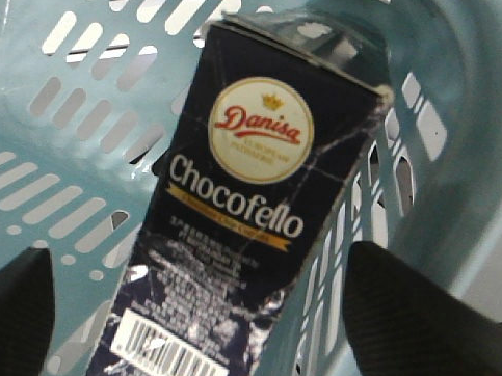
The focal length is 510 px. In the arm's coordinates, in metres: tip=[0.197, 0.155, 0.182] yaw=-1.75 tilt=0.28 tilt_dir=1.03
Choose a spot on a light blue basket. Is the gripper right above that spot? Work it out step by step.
Light blue basket: at (31, 52)
Spot straight below the gripper: (203, 270)
Error right in the picture ≈ -0.153 m
Error up in the picture ≈ 0.036 m
Picture right, in the arm's axes = (cos(yaw), sin(yaw)) = (cos(-1.75), sin(-1.75)) = (-0.178, -0.984)
Picture up, in the arm's axes = (-sin(yaw), cos(yaw)) = (0.984, -0.178)
Move = error right × picture right + error up × picture up = -0.153 × (-0.178, -0.984) + 0.036 × (0.984, -0.178) = (0.063, 0.144) m
New position = tip + move = (0.197, 0.155) + (0.063, 0.144) = (0.260, 0.299) m
Distance to move = √(0.063² + 0.144²) = 0.157 m
Lined up (within 0.02 m)? 0.157 ≥ 0.02, so no
